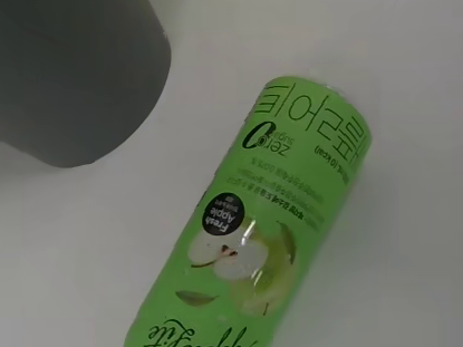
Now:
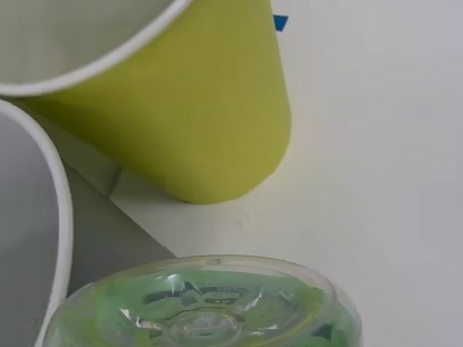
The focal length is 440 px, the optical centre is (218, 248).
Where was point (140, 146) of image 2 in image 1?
out of view
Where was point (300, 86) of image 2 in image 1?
out of view
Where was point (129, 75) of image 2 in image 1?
out of view
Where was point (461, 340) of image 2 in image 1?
out of view
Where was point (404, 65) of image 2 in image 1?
out of view
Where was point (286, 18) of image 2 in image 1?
out of view
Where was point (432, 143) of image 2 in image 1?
out of view
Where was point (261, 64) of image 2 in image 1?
out of view
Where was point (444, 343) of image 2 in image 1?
[441, 21]
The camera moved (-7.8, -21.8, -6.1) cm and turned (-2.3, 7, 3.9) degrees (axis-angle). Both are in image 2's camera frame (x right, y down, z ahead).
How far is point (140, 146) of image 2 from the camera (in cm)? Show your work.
Same point in image 1: out of view, so can't triangulate
Depth ≈ 28.0 cm
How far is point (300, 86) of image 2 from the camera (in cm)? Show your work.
Same point in image 1: out of view, so can't triangulate
Depth ≈ 42.0 cm
